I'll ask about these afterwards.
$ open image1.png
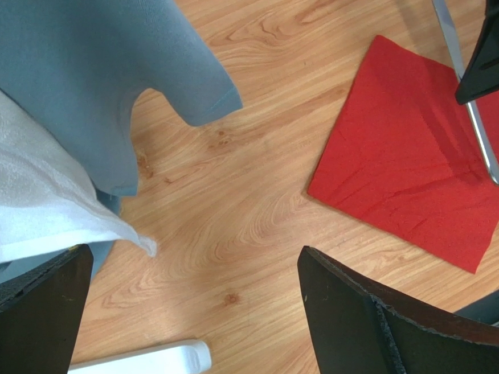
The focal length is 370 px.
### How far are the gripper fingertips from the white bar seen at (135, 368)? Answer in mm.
Estimated at 261 millimetres.

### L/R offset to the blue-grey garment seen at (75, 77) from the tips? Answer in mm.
Best guess: 60 millimetres to the left.

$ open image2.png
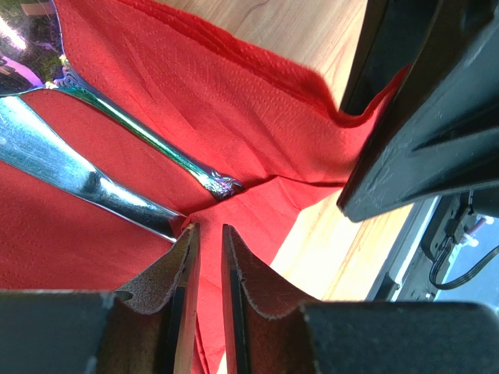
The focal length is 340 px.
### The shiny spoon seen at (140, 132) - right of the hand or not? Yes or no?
No.

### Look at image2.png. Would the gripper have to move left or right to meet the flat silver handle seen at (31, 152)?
My answer: left.

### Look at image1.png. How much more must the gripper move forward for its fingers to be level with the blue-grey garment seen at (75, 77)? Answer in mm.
Approx. 85 millimetres.

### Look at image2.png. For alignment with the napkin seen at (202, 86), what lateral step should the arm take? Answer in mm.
It's 3 millimetres to the left.

